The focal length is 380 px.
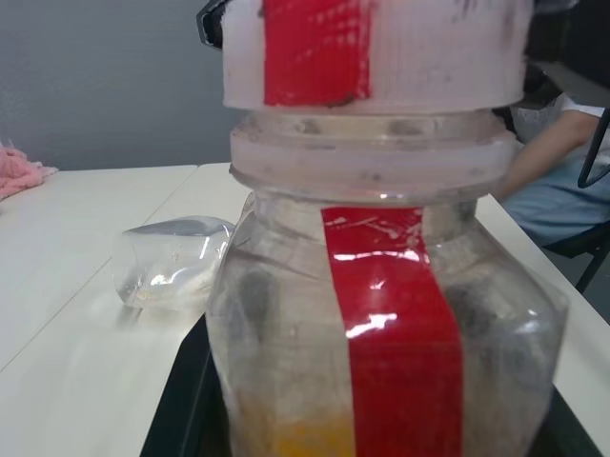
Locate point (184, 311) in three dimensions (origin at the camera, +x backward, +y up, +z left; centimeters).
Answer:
(-28.0, -6.0, 8.9)

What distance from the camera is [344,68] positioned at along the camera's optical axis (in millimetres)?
67

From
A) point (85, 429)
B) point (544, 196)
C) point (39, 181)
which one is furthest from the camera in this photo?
point (544, 196)

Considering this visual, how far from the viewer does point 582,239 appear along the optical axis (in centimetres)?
95.7

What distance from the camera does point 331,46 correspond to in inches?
2.59

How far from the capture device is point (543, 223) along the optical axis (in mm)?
934

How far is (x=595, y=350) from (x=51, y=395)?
332 millimetres

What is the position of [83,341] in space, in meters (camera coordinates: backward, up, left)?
(-0.271, -0.079, 0.160)

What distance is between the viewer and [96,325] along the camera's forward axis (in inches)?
11.21

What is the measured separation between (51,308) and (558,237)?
3.515 ft

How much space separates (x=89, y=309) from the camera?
0.991 feet

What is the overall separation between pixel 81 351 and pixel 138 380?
0.06 metres

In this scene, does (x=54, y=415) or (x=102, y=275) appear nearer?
(x=54, y=415)

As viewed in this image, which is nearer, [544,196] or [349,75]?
[349,75]

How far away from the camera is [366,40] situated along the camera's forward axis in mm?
64

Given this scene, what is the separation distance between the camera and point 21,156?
660mm

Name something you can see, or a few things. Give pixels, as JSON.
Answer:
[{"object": "wine glass", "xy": [171, 258]}]

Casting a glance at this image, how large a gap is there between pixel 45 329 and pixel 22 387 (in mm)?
55
